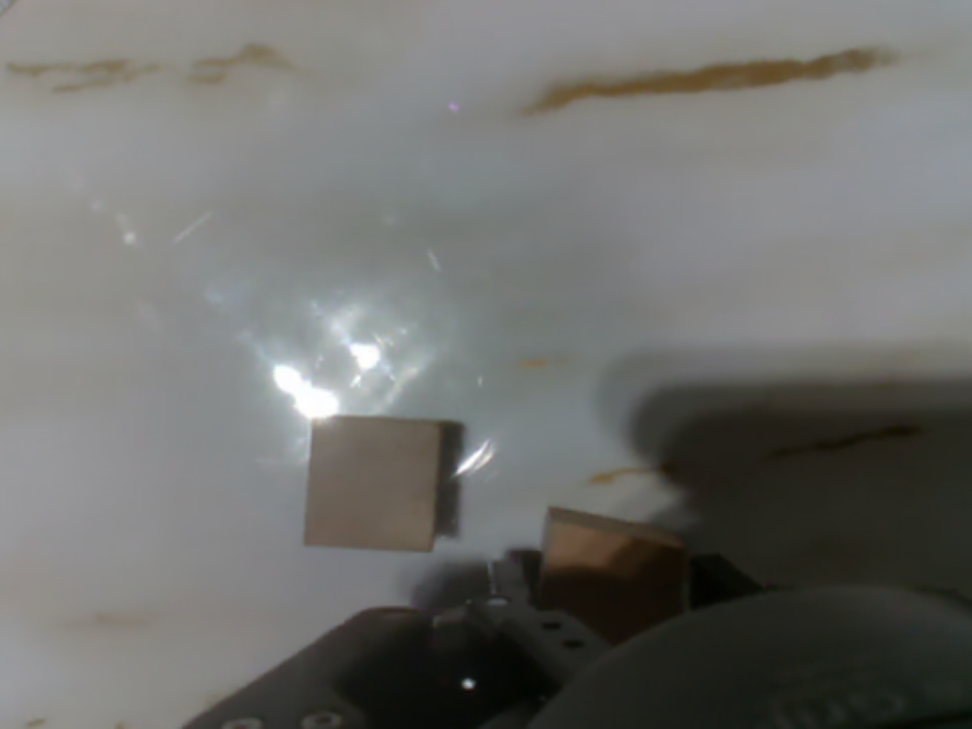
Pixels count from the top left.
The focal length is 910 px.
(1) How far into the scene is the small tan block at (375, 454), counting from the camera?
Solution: around 20.3 cm
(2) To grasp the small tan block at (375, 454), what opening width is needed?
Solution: around 2.8 cm
